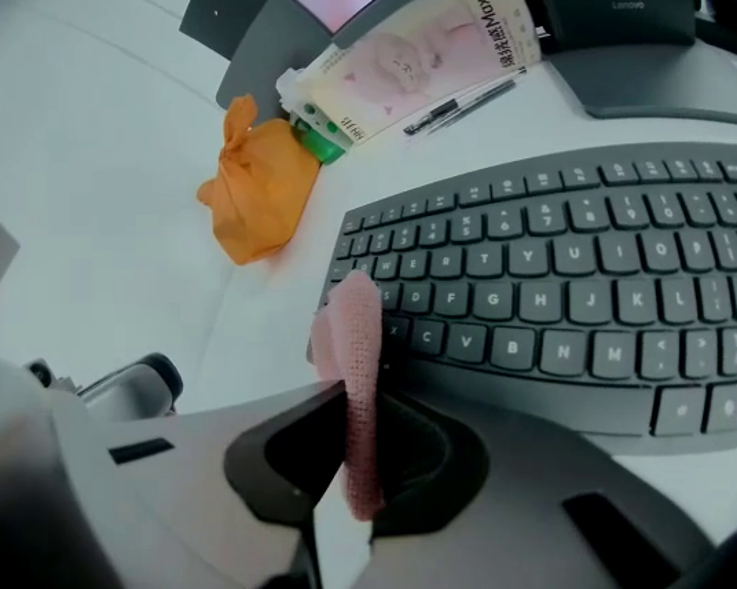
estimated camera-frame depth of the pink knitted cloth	9.9 centimeters.
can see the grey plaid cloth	False.
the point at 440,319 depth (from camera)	9.6 centimeters.
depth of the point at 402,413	7.8 centimeters.
